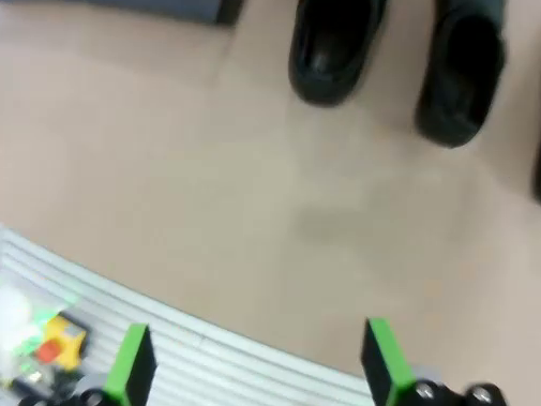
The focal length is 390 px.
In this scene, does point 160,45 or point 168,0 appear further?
point 160,45

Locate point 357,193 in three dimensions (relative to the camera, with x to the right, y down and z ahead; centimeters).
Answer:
(9.6, -1.1, 42.4)

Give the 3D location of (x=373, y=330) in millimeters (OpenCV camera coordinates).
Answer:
(35, 43, 124)

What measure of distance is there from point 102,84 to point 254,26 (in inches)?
8.16

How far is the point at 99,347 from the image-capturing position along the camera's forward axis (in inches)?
26.54

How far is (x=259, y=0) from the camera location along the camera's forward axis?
41.0cm

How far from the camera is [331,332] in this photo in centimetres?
45.1

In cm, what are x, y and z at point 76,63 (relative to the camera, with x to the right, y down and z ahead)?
(-25.9, -19.0, 45.6)

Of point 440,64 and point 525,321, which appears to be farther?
point 525,321

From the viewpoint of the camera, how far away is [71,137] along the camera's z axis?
471 mm

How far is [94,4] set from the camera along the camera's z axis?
0.44m

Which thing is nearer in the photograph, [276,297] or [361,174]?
[361,174]

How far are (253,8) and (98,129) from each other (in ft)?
0.81

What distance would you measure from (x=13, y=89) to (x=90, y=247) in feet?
0.90

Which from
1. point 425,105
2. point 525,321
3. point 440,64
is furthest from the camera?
point 525,321

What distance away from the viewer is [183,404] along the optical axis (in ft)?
2.17

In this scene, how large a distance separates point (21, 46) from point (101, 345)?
556 millimetres

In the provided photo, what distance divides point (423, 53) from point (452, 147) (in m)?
0.12

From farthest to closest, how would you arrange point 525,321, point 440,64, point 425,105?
1. point 525,321
2. point 425,105
3. point 440,64

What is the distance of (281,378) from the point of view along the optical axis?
0.62 meters

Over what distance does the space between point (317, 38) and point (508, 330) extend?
1.369 feet

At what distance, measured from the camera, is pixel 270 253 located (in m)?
0.45

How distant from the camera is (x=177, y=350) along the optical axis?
2.115ft
